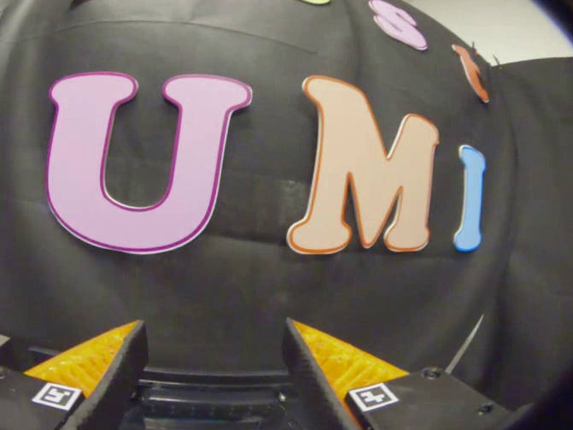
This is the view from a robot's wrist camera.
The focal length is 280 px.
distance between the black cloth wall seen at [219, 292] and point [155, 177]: 8.4 inches.
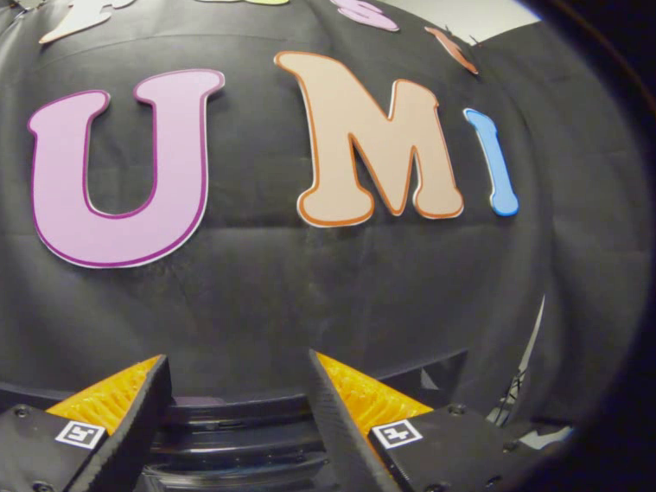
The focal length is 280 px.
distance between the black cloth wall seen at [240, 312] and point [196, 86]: 14.4 inches.
